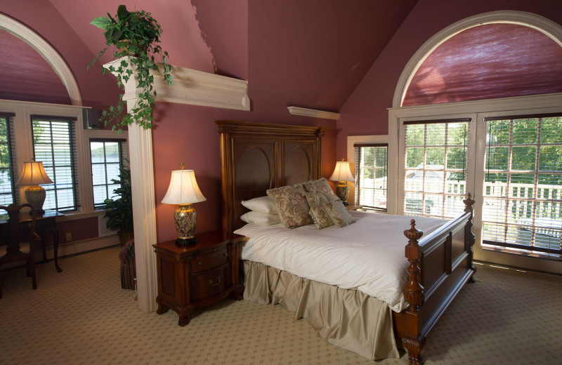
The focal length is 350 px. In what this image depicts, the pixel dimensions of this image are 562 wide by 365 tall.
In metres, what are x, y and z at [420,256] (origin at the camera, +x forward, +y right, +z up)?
(2.49, 0.98, -0.52)

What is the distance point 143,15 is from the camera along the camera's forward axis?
114 inches

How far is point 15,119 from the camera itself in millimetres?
4496

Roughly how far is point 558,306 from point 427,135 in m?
2.39

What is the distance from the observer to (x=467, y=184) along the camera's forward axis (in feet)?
14.9

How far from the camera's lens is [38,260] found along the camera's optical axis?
4738 mm

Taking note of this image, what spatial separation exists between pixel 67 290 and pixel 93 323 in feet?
3.31

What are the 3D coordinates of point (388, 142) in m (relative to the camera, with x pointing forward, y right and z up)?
(5.06, 1.54, 0.57)

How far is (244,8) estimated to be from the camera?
3088mm

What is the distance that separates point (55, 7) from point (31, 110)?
140cm

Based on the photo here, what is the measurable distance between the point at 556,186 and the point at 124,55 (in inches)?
183

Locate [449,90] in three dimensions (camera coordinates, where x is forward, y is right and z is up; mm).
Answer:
(4613, 2190, 1193)

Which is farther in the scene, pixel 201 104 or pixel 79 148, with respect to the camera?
pixel 79 148

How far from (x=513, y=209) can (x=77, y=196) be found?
585 centimetres

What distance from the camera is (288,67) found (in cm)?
408

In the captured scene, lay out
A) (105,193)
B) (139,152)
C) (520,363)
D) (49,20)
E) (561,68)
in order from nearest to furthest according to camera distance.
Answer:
(520,363) < (139,152) < (561,68) < (49,20) < (105,193)

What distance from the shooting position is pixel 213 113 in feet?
12.1

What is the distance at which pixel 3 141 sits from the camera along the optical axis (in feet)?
14.6

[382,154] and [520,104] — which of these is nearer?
[520,104]

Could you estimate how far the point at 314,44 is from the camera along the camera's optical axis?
4027 mm

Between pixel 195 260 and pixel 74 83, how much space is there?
3540 millimetres

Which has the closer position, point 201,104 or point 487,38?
point 201,104

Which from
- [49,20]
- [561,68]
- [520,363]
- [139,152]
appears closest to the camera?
[520,363]
